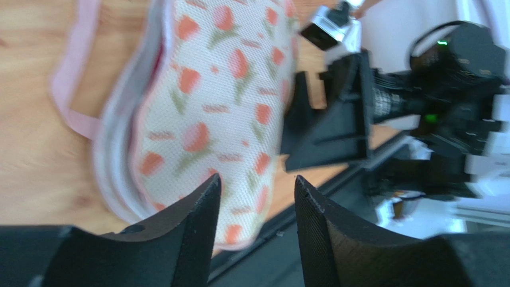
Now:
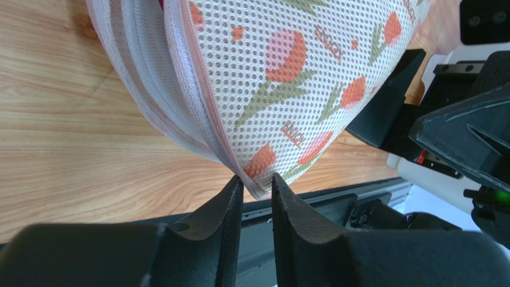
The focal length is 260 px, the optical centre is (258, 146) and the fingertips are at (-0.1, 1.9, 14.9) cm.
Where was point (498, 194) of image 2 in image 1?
[426, 118]
